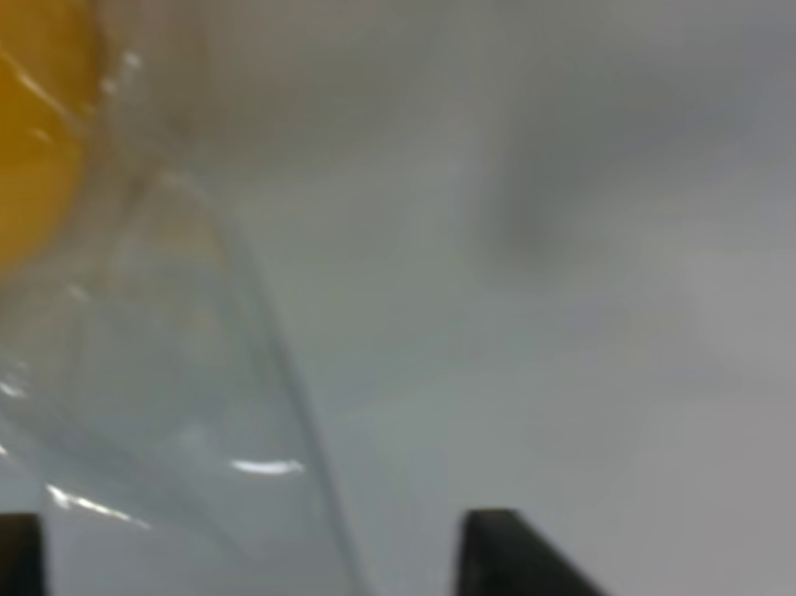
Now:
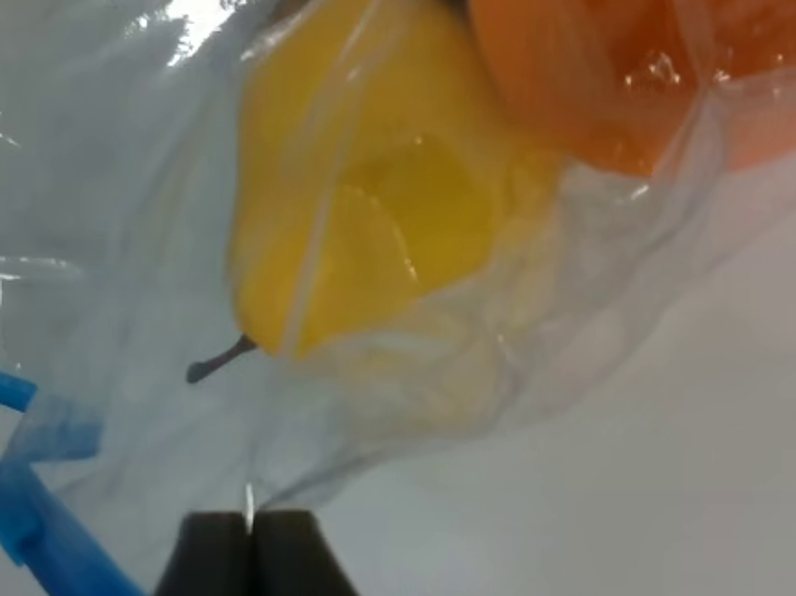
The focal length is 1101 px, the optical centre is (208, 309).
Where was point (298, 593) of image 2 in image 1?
on the gripper
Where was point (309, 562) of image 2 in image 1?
on the gripper
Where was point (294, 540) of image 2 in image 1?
on the gripper
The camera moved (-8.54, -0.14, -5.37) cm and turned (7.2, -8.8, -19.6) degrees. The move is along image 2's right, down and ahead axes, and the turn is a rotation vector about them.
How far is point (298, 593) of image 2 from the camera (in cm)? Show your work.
Match in image 1: it moves with the camera, so can't triangulate
Depth by eye ≈ 9.6 cm
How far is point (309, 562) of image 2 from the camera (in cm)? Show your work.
Match in image 1: it moves with the camera, so can't triangulate
Depth by eye ≈ 10.2 cm
